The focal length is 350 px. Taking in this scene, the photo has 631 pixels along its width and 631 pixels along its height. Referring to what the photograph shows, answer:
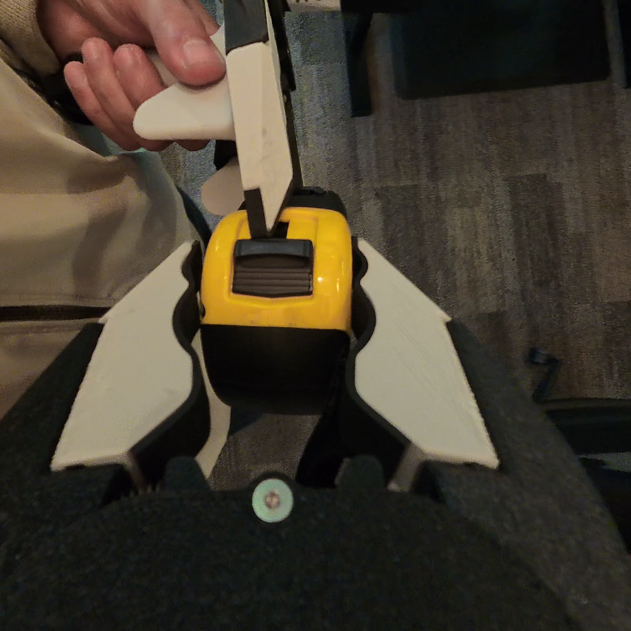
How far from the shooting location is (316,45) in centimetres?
125.6

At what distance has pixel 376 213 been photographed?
1.34 m

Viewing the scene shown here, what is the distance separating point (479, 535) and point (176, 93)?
0.15 metres

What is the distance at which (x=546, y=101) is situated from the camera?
136.3 cm

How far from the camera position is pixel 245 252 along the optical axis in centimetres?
10.3

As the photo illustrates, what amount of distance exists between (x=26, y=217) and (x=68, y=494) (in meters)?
0.16

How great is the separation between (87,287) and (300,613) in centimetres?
20.5

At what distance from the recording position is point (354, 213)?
133.5 centimetres

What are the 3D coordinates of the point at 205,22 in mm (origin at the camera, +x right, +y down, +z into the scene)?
(-46, -123, 128)

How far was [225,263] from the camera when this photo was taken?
105 millimetres

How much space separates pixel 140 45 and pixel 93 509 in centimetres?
20.0

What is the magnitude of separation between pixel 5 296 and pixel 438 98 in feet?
5.15

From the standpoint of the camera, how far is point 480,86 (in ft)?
4.36

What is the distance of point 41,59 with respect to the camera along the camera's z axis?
0.16 meters

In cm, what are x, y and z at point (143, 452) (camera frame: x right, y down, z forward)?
(-3.2, 2.4, 6.3)

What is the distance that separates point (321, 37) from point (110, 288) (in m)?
1.50

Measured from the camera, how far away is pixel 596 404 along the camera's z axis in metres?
0.98

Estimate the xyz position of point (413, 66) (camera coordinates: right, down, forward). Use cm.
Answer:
(36.9, -97.8, 129.7)
